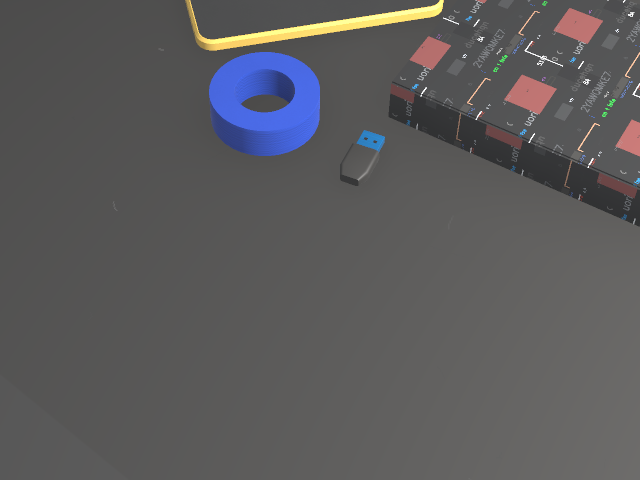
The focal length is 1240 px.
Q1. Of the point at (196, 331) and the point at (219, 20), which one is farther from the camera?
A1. point at (219, 20)

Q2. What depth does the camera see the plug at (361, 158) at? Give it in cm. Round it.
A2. 64

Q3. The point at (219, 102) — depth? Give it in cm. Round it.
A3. 65

